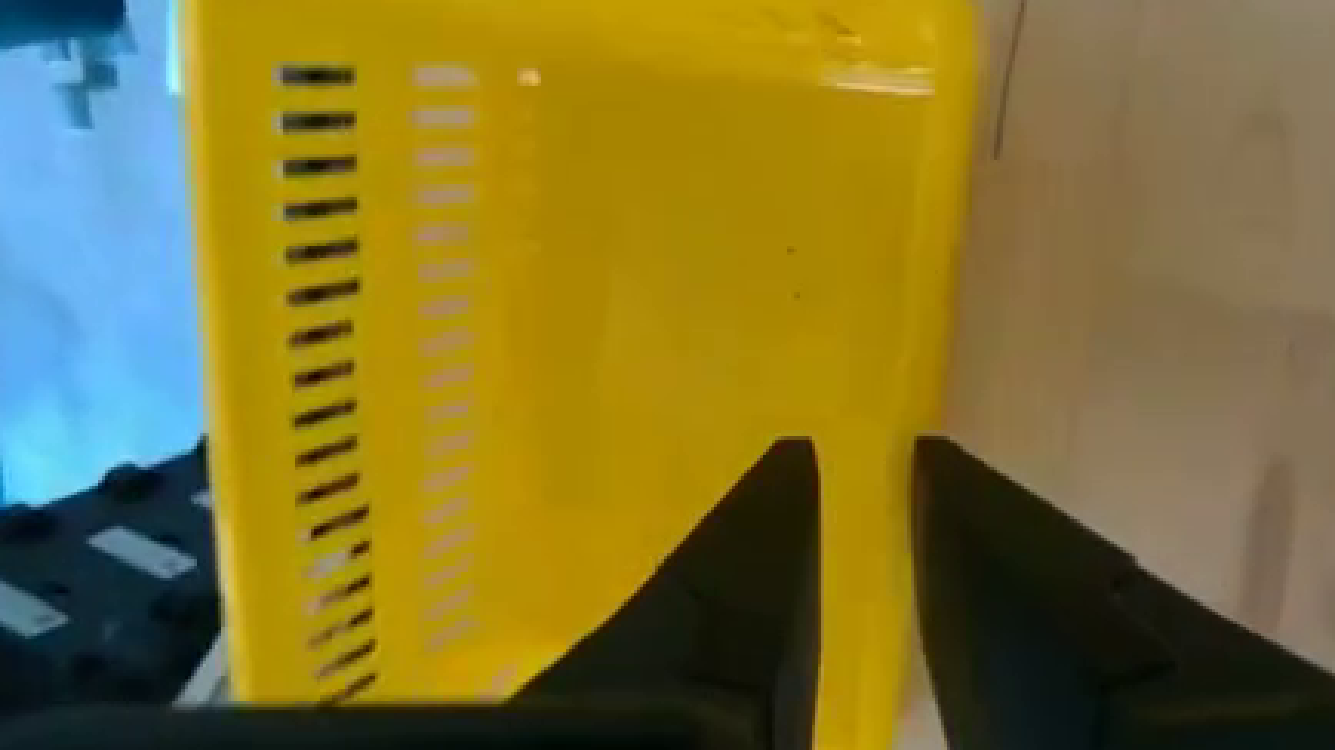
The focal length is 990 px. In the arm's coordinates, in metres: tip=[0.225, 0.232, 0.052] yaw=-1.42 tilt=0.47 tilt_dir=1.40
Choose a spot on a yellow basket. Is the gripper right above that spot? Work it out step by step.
Yellow basket: pixel (579, 164)
Where the gripper would land: (989, 373)
Error right in the picture ≈ -0.071 m
Error up in the picture ≈ 0.029 m
Picture right, in the arm's axes = (cos(yaw), sin(yaw)) = (cos(-1.42), sin(-1.42)) = (0.150, -0.989)
Picture up, in the arm's axes = (-sin(yaw), cos(yaw)) = (0.989, 0.150)
Move = error right · picture right + error up · picture up = -0.071 · (0.150, -0.989) + 0.029 · (0.989, 0.150) = (0.018, 0.075) m
Goal = tip + move = (0.225, 0.232) + (0.018, 0.075) = (0.243, 0.307) m
Length of the move = √(0.018² + 0.075²) = 0.077 m
Lined up (within 0.02 m)? 0.077 ≥ 0.02, so no
